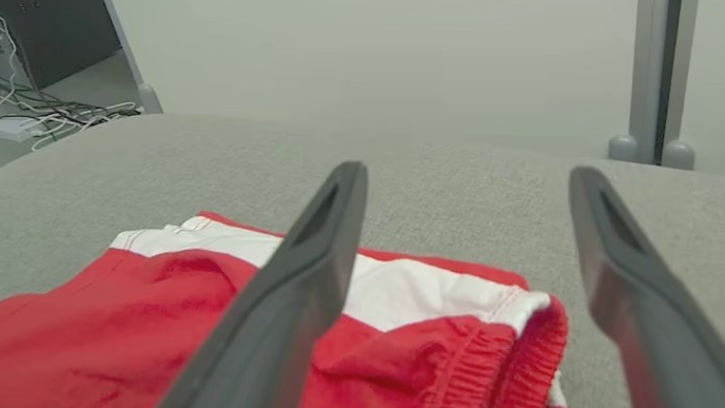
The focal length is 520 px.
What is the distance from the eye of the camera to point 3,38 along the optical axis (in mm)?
1855

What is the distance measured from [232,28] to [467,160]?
2.169 feet

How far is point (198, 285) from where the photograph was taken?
0.290m

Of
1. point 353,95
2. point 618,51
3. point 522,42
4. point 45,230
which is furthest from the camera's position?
point 353,95

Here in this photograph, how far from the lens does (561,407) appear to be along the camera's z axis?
0.189m

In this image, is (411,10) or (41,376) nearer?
(41,376)

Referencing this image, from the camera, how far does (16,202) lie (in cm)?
49.2

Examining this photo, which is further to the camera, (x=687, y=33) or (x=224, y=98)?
(x=224, y=98)

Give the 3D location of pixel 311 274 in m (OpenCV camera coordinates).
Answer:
(-0.007, 0.011, 0.084)

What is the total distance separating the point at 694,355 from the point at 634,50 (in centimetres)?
61.6

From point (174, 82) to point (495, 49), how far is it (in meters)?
0.712

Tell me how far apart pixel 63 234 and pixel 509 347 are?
36.7cm

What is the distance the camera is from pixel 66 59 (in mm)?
2191

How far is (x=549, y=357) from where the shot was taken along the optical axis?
0.586 ft

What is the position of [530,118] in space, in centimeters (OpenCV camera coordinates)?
(23.7, -12.1, 69.9)

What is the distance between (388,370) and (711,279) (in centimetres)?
18.8

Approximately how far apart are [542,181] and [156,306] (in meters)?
0.255

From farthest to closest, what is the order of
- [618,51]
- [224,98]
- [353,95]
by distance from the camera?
1. [224,98]
2. [353,95]
3. [618,51]

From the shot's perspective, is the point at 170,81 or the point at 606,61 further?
the point at 170,81

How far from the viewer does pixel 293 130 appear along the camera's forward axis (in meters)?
0.534

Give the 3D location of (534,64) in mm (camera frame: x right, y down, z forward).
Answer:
(228, -187, 651)

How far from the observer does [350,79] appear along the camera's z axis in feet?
2.791

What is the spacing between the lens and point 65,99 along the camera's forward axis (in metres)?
1.993
